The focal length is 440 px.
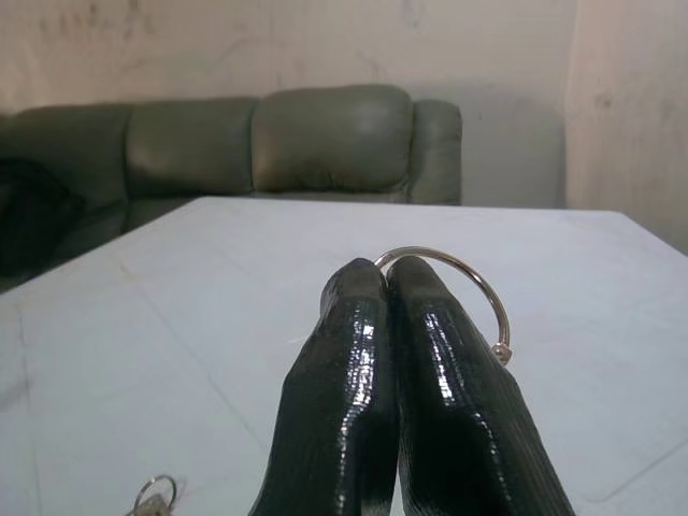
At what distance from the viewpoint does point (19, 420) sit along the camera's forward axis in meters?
0.277

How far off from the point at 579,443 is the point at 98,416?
0.290 m

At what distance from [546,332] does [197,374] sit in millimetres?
274

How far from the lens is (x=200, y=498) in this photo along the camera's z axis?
216 millimetres

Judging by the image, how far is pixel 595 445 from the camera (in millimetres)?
240

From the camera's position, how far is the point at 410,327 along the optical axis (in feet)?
0.233

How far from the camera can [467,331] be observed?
6.9 cm

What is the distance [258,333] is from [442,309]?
1.027 feet

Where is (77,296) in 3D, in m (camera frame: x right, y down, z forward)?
(-0.271, 0.044, 0.451)

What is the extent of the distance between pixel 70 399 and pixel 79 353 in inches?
2.46

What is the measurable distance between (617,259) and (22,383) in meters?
0.583

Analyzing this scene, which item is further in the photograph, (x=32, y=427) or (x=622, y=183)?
(x=622, y=183)

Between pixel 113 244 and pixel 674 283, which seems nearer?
pixel 674 283

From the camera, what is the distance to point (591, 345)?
33.3 cm

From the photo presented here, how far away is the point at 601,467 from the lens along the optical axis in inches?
8.91

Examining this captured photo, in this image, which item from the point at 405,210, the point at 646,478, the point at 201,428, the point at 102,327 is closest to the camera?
the point at 646,478

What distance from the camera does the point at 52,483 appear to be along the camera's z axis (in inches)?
9.05

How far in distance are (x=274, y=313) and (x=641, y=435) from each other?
0.281 meters

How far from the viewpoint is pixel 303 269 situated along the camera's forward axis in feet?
1.629

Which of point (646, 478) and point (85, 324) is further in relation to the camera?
point (85, 324)

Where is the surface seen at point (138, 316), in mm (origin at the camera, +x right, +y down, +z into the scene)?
(-188, 58, 405)

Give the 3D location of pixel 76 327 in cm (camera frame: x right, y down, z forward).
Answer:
(-23.5, 6.6, 38.9)

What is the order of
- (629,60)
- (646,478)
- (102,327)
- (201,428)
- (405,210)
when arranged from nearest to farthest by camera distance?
1. (646,478)
2. (201,428)
3. (102,327)
4. (405,210)
5. (629,60)
